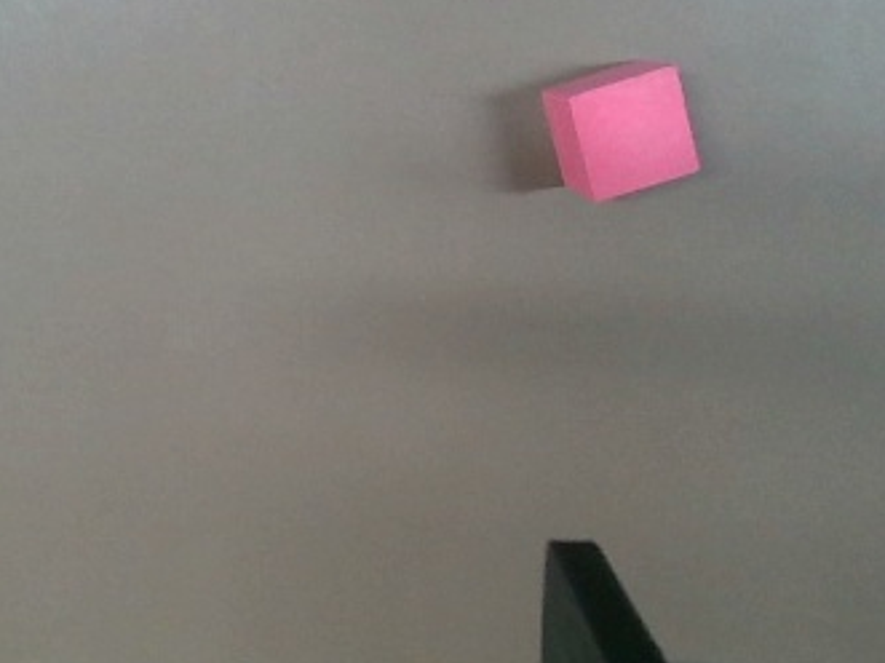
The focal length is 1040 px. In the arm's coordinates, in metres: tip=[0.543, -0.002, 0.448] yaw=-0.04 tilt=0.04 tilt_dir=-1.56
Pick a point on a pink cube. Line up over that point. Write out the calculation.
Pink cube: at (621, 116)
Going straight down, the gripper lands at: (286, 213)
Offset right in the picture ≈ 0.178 m
Offset up in the picture ≈ 0.056 m
Picture right, in the arm's axes = (cos(yaw), sin(yaw)) = (cos(-0.04), sin(-0.04)) = (0.999, -0.040)
Picture up, in the arm's axes = (-sin(yaw), cos(yaw)) = (0.040, 0.999)
Move = offset right × picture right + offset up × picture up = 0.178 × (0.999, -0.040) + 0.056 × (0.040, 0.999) = (0.180, 0.049) m
Target = tip + move = (0.543, -0.002) + (0.180, 0.049) = (0.723, 0.047) m
Length of the move = √(0.180² + 0.049²) = 0.187 m
Lined up before the move (within 0.02 m)? 0.187 ≥ 0.02, so no
